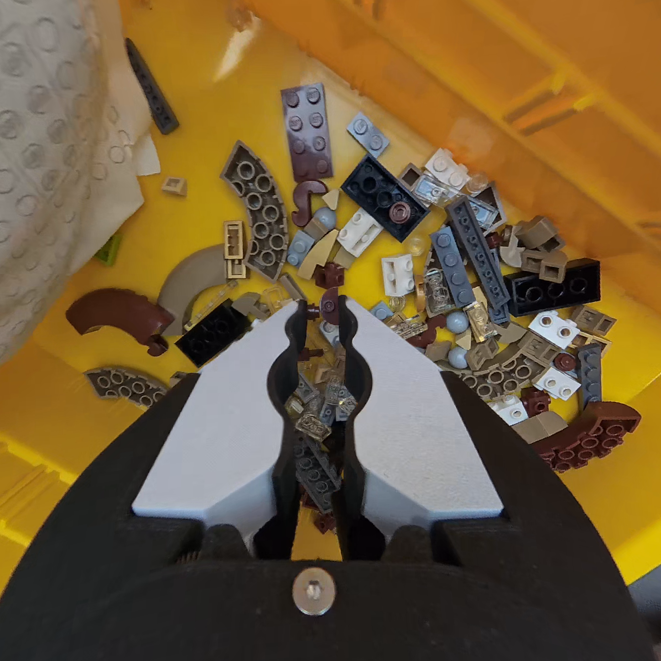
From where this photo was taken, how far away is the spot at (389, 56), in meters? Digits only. 0.104
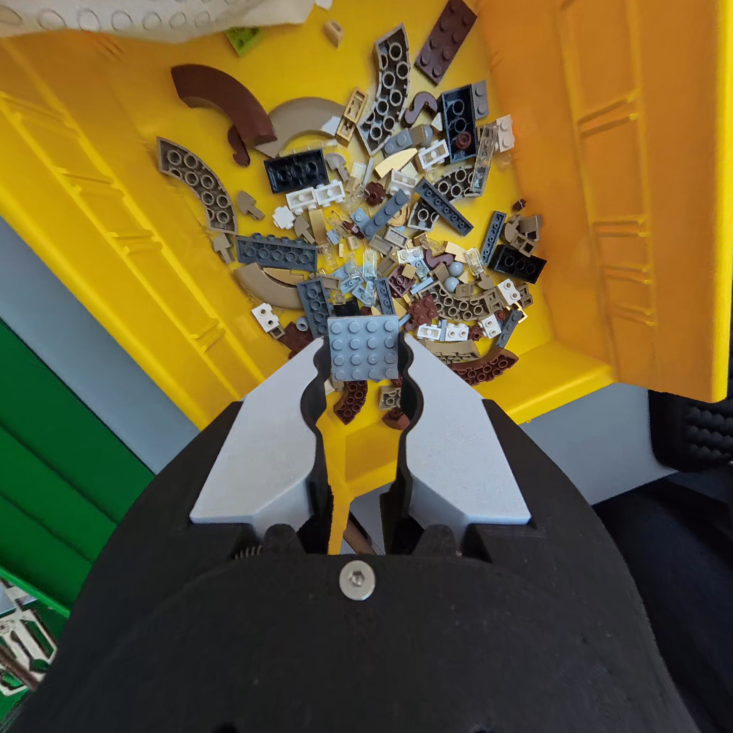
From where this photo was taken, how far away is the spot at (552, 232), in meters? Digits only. 0.184
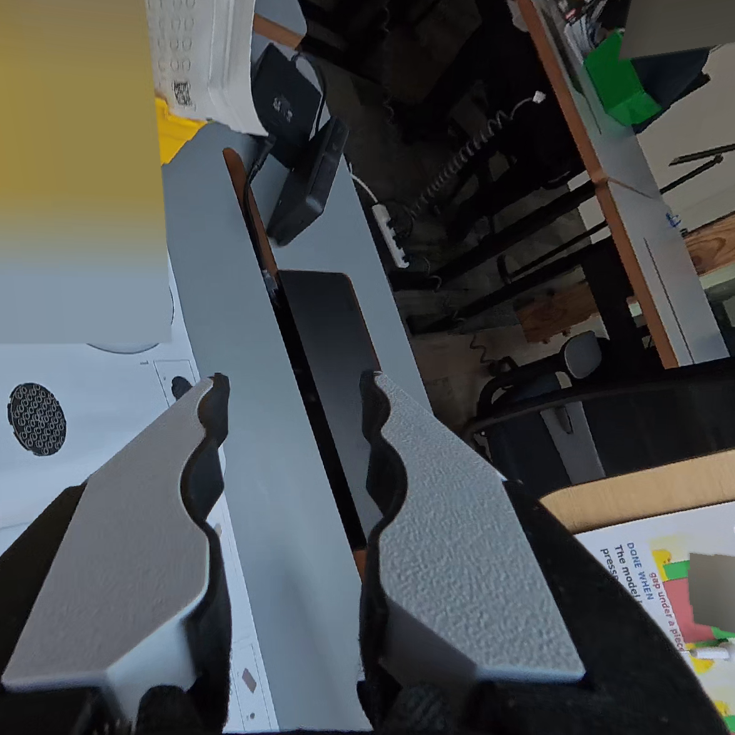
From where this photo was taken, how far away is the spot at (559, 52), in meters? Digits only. 1.577
